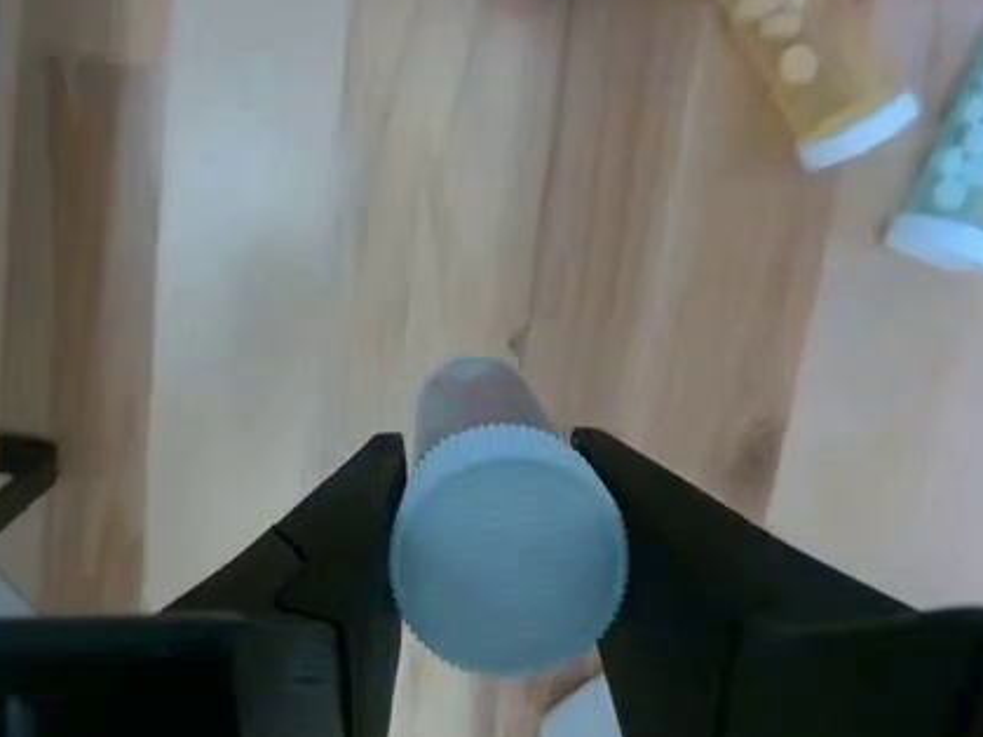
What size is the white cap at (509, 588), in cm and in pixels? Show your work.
Actual size ≈ 2.5 cm
Endpoints: (509, 426), (509, 677)
Apparent size = 677 - 426 = 251 px
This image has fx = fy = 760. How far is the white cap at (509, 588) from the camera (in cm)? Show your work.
Distance = focal length * actual size / apparent size = 760 * 2.5 / 251 = 7.6 cm
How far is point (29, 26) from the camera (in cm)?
18.9
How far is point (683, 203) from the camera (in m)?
0.201
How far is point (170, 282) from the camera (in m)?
0.202
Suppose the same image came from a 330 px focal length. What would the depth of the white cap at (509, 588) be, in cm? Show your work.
Distance = focal length * actual size / apparent size = 330 * 2.5 / 251 = 3.3 cm
